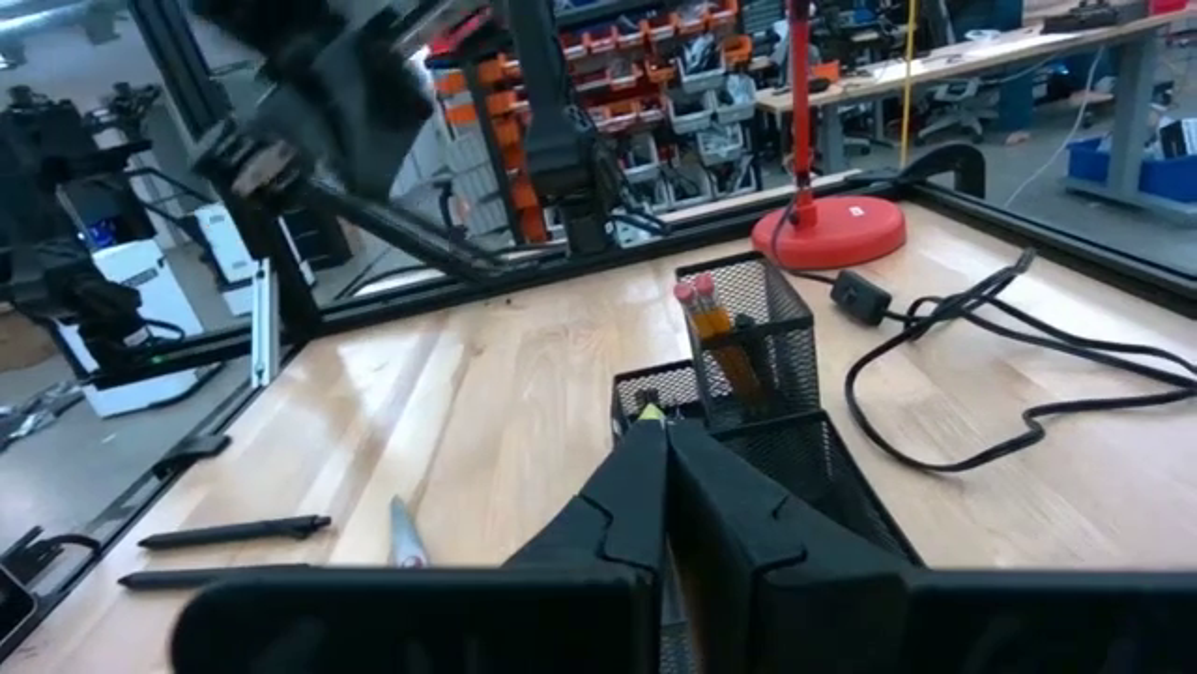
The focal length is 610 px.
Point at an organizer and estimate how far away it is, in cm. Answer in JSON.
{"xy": [771, 343], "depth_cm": 30.0}
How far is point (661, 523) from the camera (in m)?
0.069
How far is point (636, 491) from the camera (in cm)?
7.5
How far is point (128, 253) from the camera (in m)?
2.508
